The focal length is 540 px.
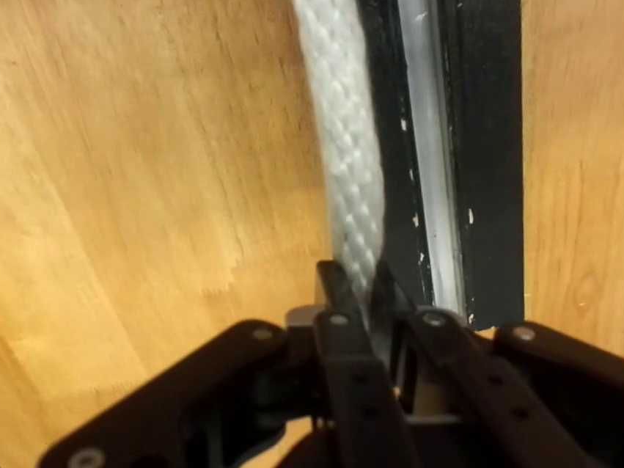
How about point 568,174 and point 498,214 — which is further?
point 568,174

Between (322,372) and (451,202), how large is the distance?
0.143m

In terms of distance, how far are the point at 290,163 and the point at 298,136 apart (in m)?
0.015

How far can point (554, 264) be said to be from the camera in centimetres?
32.6

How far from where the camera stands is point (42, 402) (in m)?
0.356

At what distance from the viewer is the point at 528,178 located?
0.294 metres

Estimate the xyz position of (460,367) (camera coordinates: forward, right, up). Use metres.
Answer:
(0.104, 0.028, -0.025)

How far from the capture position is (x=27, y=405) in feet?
1.168

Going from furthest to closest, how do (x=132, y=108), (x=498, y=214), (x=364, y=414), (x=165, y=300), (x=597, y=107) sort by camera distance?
(x=165, y=300), (x=597, y=107), (x=132, y=108), (x=498, y=214), (x=364, y=414)

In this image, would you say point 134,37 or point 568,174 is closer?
point 134,37

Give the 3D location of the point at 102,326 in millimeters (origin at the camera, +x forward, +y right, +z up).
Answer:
(325, -131, -58)

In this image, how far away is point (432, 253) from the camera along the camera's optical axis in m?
0.241

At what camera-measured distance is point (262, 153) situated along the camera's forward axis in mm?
273

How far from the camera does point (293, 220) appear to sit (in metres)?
0.295

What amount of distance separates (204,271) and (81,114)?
109 mm

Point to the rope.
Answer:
[342, 108]

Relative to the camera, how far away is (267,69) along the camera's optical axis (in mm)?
251

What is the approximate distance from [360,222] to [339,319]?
3.8 centimetres
